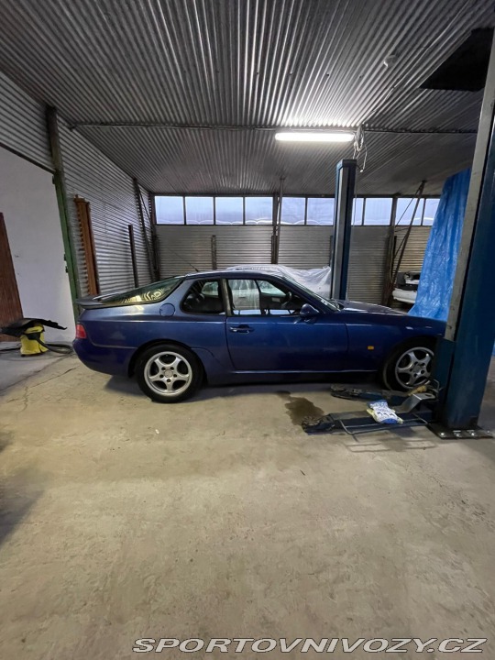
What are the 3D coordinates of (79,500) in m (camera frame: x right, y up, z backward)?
(-1.09, -1.10, -1.76)

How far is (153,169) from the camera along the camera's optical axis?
7.71m

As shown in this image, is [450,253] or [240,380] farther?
[450,253]

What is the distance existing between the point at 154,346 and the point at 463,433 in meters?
3.05

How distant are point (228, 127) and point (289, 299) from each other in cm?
433

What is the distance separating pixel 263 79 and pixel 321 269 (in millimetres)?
4411

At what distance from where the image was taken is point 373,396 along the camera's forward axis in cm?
282

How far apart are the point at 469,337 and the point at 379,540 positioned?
1.76 meters

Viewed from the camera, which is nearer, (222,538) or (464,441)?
(222,538)

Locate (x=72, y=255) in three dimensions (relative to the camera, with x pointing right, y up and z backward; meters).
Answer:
(-3.37, 1.44, -5.23)

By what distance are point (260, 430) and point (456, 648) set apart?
1.62m

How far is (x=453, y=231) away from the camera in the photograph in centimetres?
595

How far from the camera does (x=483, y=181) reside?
6.76ft

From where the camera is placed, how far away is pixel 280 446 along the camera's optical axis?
7.43ft

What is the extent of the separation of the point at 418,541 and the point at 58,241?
6.52 metres

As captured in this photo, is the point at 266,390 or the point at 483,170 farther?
the point at 266,390

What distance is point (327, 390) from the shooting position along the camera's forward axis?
3221mm

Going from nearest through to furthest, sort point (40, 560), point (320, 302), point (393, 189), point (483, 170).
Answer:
point (40, 560) → point (483, 170) → point (320, 302) → point (393, 189)

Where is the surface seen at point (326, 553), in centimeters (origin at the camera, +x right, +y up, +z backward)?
(42, -118, -143)

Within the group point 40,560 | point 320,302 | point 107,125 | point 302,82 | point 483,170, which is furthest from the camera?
point 107,125

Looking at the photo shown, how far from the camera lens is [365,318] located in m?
2.99

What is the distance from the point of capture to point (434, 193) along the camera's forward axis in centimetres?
1074

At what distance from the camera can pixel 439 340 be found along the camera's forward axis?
2.46 metres
